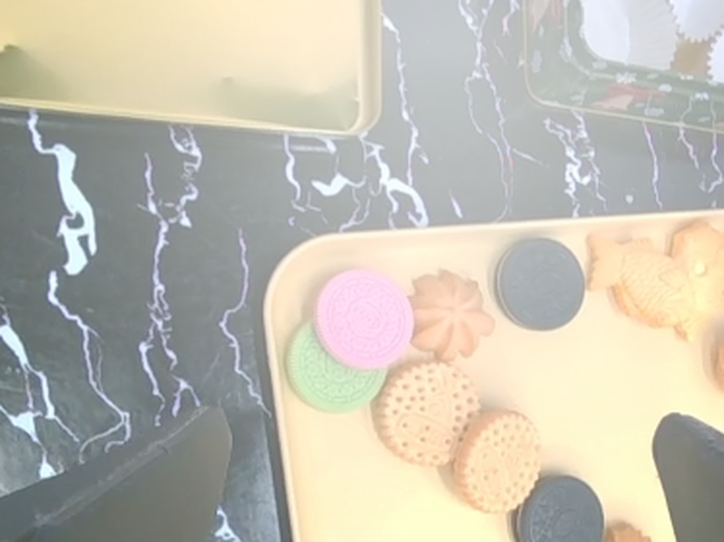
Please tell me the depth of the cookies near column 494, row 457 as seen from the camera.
33.1 cm

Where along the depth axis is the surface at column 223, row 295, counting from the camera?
33.1 cm

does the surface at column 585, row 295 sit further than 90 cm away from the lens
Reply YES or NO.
NO

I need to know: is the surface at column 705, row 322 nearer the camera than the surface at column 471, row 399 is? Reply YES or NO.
NO

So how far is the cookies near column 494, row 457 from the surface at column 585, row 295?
10.2 cm

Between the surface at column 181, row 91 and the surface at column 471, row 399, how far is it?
18.4 cm

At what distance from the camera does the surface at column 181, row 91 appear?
33.6 cm

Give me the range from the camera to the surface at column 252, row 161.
34.4 cm

